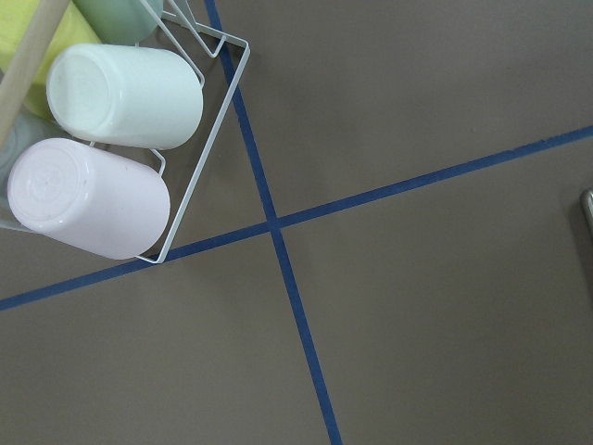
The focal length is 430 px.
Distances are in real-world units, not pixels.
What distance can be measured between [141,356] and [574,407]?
1.289 ft

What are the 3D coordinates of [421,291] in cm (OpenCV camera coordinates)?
(11.4, 6.1, 39.5)

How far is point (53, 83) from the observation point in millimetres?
262

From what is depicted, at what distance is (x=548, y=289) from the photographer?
391 millimetres

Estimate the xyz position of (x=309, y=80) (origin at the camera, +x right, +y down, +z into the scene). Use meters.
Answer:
(0.013, -0.141, 0.419)

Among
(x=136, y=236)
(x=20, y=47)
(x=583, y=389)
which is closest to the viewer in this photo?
(x=20, y=47)

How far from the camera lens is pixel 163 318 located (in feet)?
1.312

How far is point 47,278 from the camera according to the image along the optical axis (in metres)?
0.407

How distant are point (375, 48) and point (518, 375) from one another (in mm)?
332

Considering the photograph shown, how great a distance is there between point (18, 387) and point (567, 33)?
62.0 centimetres

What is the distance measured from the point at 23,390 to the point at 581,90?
596 millimetres

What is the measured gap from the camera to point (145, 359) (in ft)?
1.302

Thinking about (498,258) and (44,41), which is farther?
(498,258)

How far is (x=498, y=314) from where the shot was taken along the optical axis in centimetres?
39.0

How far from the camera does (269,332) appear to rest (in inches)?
15.58

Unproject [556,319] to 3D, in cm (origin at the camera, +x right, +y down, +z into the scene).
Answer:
(23.4, 8.5, 38.8)

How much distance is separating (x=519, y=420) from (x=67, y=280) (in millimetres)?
432

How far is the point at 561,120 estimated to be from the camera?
0.407 m

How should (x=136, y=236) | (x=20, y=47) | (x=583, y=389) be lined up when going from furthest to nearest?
1. (x=583, y=389)
2. (x=136, y=236)
3. (x=20, y=47)

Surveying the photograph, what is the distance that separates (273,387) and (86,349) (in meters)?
0.177

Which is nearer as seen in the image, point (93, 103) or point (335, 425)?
point (93, 103)

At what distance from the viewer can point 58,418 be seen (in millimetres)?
394

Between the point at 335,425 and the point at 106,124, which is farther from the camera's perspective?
the point at 335,425
